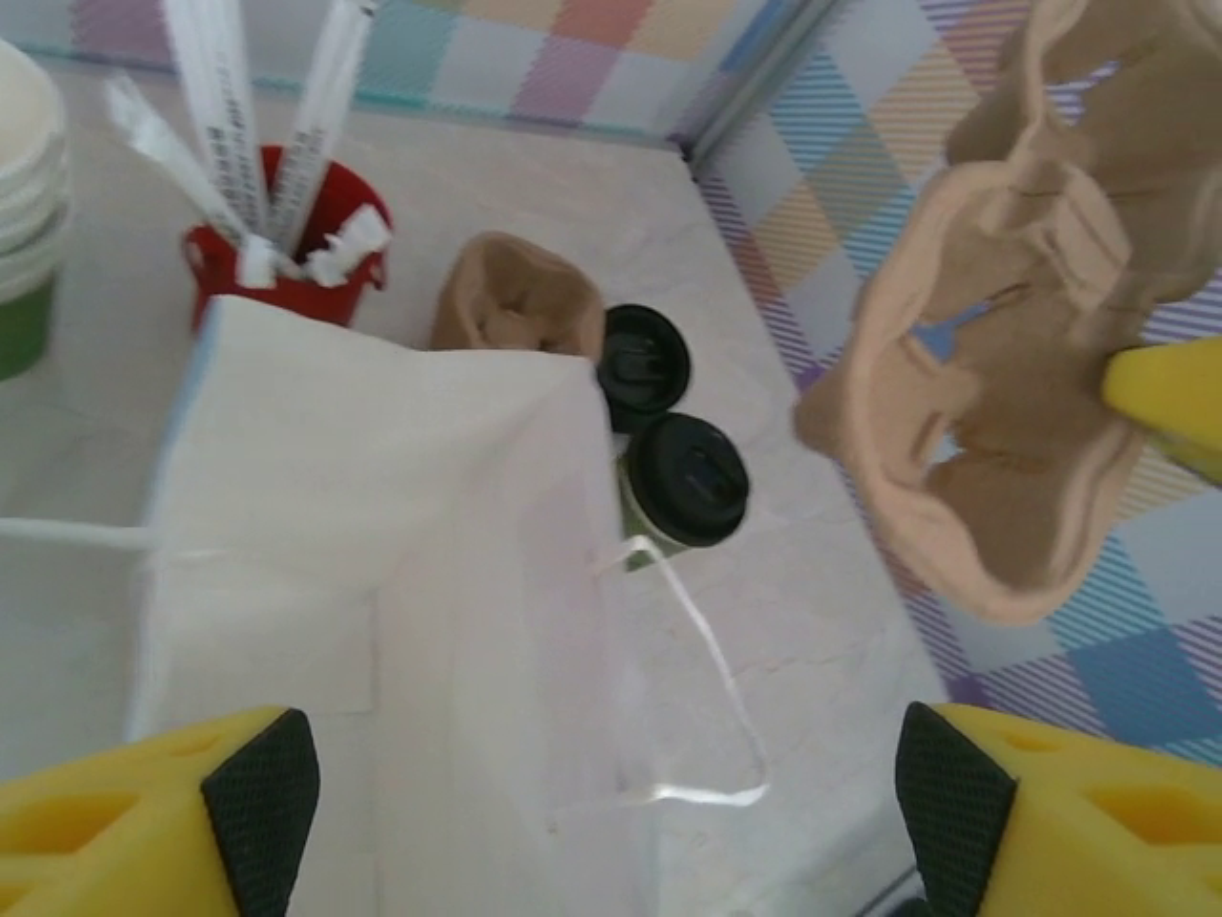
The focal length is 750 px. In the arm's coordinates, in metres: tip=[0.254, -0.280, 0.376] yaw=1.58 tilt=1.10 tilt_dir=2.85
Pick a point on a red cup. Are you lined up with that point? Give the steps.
Red cup: pixel (210, 256)
Spot straight below the gripper: (225, 880)
Gap right in the picture ≈ -0.087 m
Gap up in the picture ≈ 0.277 m
Picture right, in the arm's axes = (cos(yaw), sin(yaw)) = (cos(1.58), sin(1.58)) = (-0.009, 1.000)
Picture up, in the arm's axes = (-sin(yaw), cos(yaw)) = (-1.000, -0.009)
Move = gap right * picture right + gap up * picture up = -0.087 * (-0.009, 1.000) + 0.277 * (-1.000, -0.009) = (-0.276, -0.089) m
Target = tip + move = (0.254, -0.280) + (-0.276, -0.089) = (-0.022, -0.369) m
Length of the move = sqrt((-0.276)^2 + (-0.089)^2) = 0.290 m
Lined up (within 0.02 m)? 0.290 >= 0.02, so no
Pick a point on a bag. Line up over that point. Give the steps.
Bag: pixel (379, 539)
Spot straight below the gripper: (225, 880)
Gap right in the picture ≈ 0.022 m
Gap up in the picture ≈ 0.140 m
Picture right, in the arm's axes = (cos(yaw), sin(yaw)) = (cos(1.58), sin(1.58)) = (-0.009, 1.000)
Picture up, in the arm's axes = (-sin(yaw), cos(yaw)) = (-1.000, -0.009)
Move = gap right * picture right + gap up * picture up = 0.022 * (-0.009, 1.000) + 0.140 * (-1.000, -0.009) = (-0.140, 0.021) m
Target = tip + move = (0.254, -0.280) + (-0.140, 0.021) = (0.114, -0.259) m
Length of the move = sqrt((-0.140)^2 + 0.021^2) = 0.142 m
Lined up before moving (within 0.02 m)? 0.142 >= 0.02, so no
